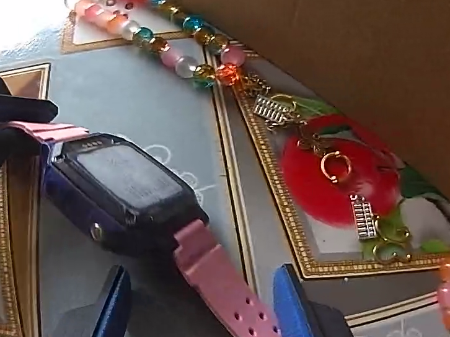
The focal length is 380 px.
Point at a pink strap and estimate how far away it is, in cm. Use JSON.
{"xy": [204, 264], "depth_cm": 11.3}
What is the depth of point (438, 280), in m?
0.116
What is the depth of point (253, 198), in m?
0.133
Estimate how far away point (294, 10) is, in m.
0.116
